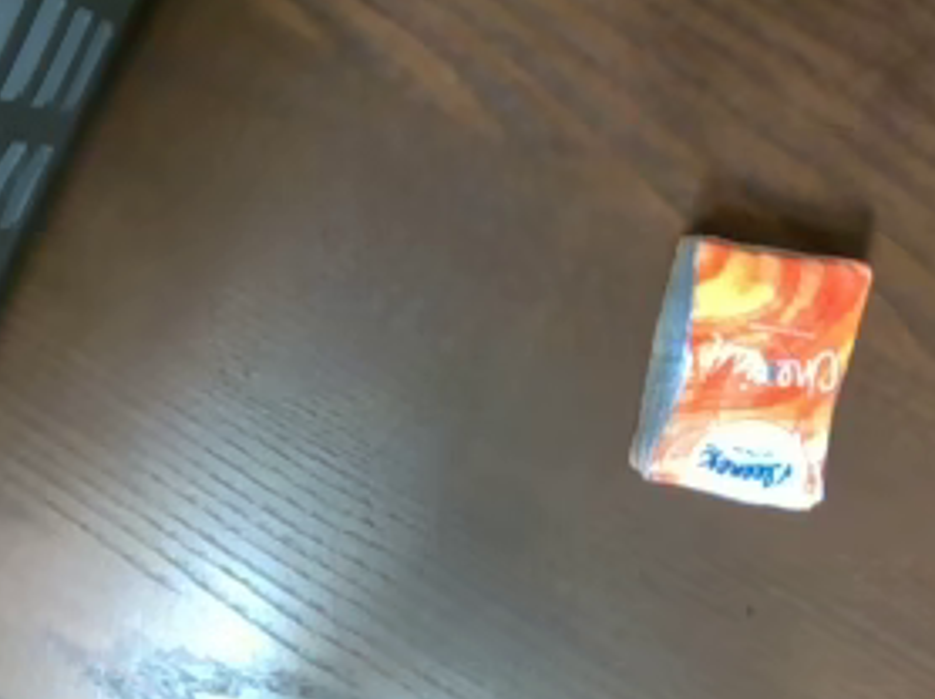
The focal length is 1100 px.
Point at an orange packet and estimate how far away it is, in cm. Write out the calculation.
Pixel: (765, 307)
Edges: (720, 496), (776, 250)
Apparent size = sqrt((776 - 720)^2 + (496 - 250)^2) = 252 px
Physical size ≈ 7.4 cm
Depth = focal length * physical size / apparent size = 1100 * 7.4 / 252 = 32.3 cm
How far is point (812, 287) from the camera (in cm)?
31.3
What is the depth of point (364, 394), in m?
0.357
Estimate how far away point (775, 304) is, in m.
0.313
